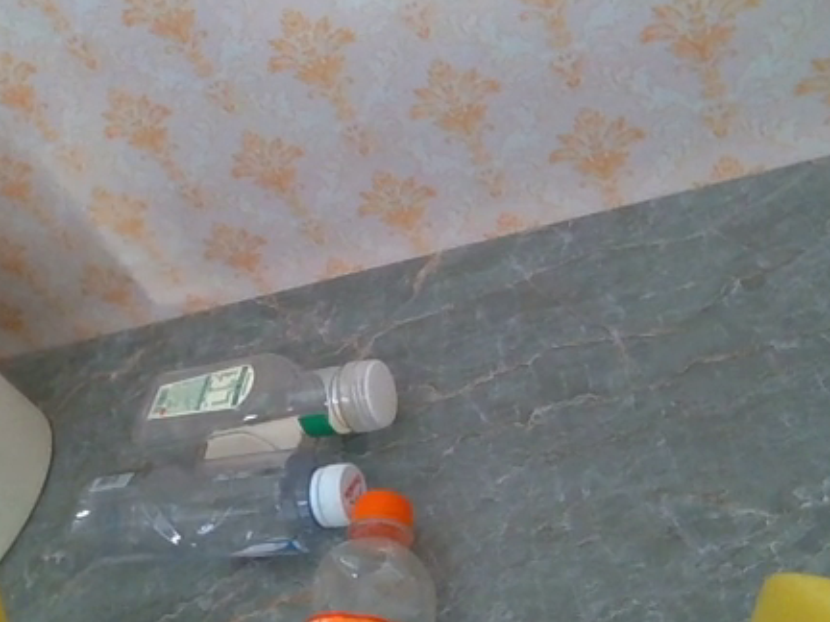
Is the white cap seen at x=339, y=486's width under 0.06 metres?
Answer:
yes
